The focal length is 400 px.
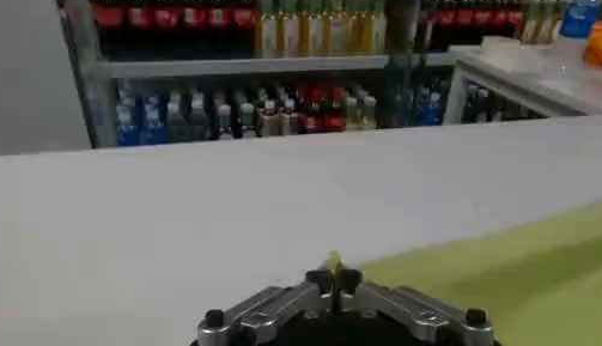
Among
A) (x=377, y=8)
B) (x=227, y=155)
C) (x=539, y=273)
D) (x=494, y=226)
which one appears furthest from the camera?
(x=377, y=8)

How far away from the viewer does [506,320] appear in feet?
0.929

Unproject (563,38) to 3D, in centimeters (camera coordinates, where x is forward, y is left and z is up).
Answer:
(90.1, -60.9, 31.1)

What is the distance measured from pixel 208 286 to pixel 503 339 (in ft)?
0.712

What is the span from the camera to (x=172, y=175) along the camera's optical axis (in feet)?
1.477

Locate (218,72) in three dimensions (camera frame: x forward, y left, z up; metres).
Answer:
(1.170, 0.242, 0.295)

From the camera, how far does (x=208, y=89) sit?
4.496 feet

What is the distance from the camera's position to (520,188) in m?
0.455

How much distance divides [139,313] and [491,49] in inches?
44.42

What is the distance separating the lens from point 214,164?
1.561ft

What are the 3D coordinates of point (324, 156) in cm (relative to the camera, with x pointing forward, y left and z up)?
(50.7, -3.1, 2.1)

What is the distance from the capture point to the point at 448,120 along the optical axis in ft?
4.221

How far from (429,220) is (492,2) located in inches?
49.80

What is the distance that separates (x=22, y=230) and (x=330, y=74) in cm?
120.1

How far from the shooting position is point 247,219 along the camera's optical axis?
0.384 m

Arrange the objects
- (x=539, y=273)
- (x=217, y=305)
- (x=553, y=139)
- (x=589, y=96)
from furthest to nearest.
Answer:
1. (x=589, y=96)
2. (x=553, y=139)
3. (x=539, y=273)
4. (x=217, y=305)

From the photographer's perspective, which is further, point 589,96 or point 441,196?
point 589,96

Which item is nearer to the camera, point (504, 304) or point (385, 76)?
point (504, 304)

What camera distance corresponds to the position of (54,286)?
0.300 meters

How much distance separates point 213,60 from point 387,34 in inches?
22.48

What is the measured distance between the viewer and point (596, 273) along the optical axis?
330 millimetres

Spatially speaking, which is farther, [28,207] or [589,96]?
[589,96]

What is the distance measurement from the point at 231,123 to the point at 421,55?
2.100 feet
